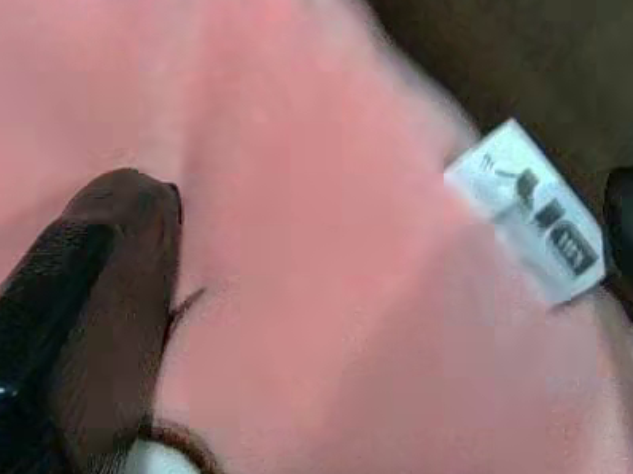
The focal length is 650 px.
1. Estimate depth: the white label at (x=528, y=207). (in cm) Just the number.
10.9
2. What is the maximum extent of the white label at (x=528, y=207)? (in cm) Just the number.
3.0
